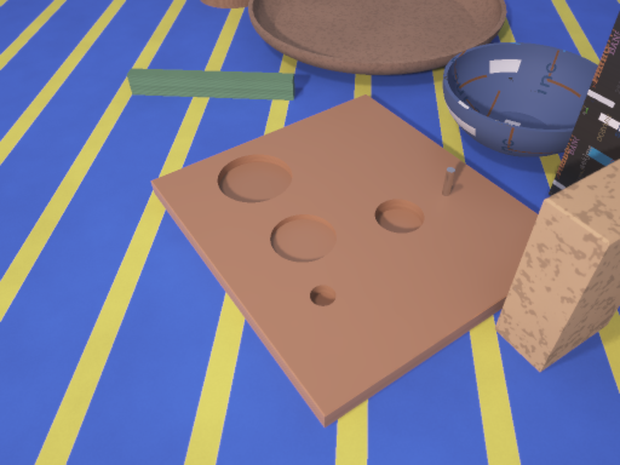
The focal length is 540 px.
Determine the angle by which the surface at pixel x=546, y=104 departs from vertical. 50 degrees
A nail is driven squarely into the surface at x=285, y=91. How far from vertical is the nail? 90 degrees
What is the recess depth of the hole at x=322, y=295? 0.6 cm
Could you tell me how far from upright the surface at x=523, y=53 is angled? 11 degrees
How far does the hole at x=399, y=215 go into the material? 0.7 cm
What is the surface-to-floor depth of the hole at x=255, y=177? 0.5 cm
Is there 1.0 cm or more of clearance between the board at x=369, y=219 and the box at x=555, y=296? no
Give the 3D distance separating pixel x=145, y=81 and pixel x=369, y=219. 19.6 cm
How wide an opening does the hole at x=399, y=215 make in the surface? 2.5 cm
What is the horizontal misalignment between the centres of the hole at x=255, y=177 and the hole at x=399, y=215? 8.2 cm
